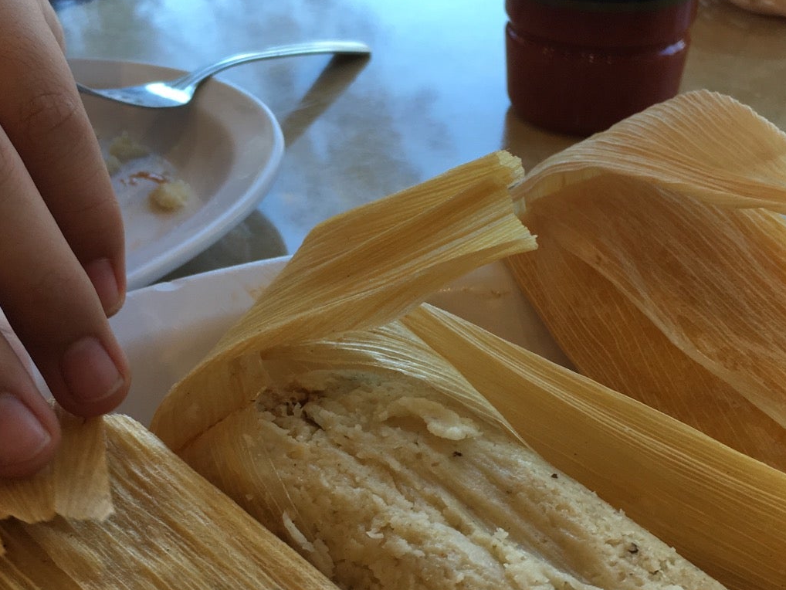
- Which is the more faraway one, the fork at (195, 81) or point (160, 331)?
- The fork at (195, 81) is farther.
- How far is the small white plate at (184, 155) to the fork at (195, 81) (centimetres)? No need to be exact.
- My estimate is 4 centimeters.
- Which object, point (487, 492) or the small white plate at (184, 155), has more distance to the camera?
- Probably the small white plate at (184, 155).
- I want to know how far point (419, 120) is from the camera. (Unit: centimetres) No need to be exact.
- I'd estimate 69 centimeters.
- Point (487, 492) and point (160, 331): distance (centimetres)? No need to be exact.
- Best guess: 13 centimeters.
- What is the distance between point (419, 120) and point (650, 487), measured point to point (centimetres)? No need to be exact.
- My estimate is 32 centimeters.
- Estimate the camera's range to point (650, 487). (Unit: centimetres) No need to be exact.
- Estimated at 42 centimeters.
